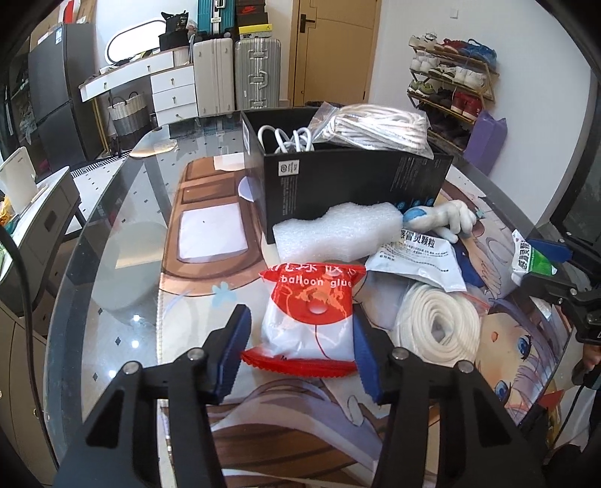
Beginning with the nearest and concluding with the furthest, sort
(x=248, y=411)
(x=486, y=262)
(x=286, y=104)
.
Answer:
(x=248, y=411)
(x=486, y=262)
(x=286, y=104)

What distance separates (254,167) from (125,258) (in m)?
0.138

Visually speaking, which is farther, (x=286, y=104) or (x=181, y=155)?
(x=286, y=104)

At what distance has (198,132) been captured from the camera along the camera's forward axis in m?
0.369

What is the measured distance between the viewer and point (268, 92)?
1.472 meters

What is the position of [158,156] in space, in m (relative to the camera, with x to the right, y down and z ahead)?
(-0.228, -0.151, 0.301)

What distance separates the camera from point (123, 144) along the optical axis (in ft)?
4.396

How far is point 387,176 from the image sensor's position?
6.44 inches

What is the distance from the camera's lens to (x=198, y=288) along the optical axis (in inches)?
5.74

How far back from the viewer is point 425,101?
4.090 feet

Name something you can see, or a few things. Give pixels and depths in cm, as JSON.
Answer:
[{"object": "black box", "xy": [353, 184], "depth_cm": 15.8}, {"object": "red-and-white bag", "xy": [312, 319], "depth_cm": 10.7}]

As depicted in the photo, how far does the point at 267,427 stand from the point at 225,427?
22 mm

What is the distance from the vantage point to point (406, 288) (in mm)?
156

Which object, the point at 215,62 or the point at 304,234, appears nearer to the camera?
the point at 304,234

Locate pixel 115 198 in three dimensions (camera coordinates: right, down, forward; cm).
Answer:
(-23.7, -6.6, 22.2)

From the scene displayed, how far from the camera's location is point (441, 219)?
0.180 metres

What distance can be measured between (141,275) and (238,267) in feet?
0.270

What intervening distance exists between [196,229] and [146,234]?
55 mm
